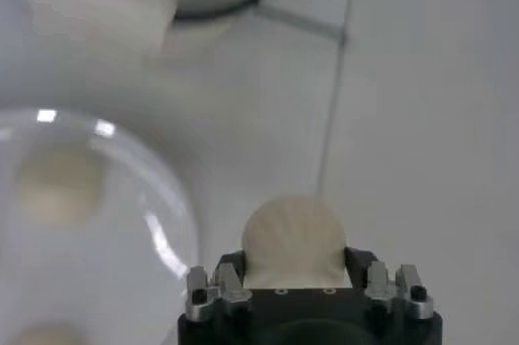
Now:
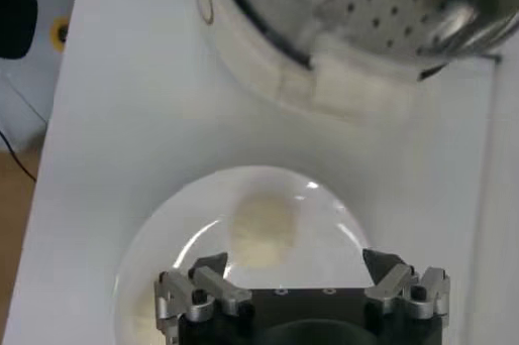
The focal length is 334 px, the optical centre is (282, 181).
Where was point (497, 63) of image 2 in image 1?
[342, 43]
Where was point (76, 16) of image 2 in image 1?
out of view
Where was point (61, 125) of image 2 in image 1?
out of view
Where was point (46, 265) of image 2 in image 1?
out of view
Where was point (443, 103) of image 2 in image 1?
[284, 72]
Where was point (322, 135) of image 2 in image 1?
[144, 87]
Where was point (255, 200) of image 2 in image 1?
[49, 146]
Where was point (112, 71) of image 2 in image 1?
out of view
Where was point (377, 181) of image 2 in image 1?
[207, 141]
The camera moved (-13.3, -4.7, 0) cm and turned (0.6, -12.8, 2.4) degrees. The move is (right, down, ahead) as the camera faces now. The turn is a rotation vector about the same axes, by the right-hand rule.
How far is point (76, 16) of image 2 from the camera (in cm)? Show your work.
Match in image 1: out of view, so can't triangulate
Estimated depth ~ 35.9 cm
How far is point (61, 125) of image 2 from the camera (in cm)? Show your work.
Match in image 1: out of view, so can't triangulate
Estimated depth ~ 35.1 cm
